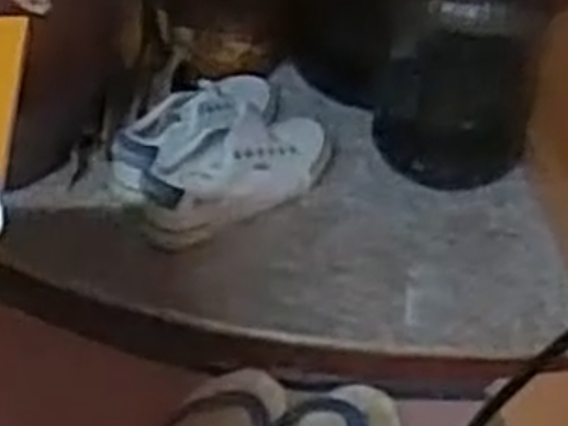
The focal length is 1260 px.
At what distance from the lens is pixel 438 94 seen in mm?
1295

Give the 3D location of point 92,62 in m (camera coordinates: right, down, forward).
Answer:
(-0.203, -0.160, 1.325)

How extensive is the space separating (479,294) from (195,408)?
0.300m

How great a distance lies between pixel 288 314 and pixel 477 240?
0.226m

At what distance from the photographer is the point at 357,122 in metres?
1.460

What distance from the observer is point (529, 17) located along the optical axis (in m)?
1.249

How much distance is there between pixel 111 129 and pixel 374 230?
0.997 feet

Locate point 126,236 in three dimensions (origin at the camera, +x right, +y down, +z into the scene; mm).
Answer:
(-162, 24, 1289)

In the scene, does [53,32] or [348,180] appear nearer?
[53,32]

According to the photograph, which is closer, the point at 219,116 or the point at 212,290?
the point at 212,290

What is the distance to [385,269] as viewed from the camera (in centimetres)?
127.7

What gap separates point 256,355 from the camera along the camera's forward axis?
1.210 metres

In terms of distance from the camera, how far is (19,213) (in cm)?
132.2

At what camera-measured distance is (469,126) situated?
4.316ft

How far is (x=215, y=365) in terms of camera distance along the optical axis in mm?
1238

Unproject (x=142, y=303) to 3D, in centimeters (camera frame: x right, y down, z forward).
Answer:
(-13.6, 8.8, 121.9)

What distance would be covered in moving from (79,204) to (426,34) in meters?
0.402

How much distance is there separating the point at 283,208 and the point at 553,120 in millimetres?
279

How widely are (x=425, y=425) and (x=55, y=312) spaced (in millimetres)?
370

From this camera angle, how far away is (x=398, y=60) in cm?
136.4
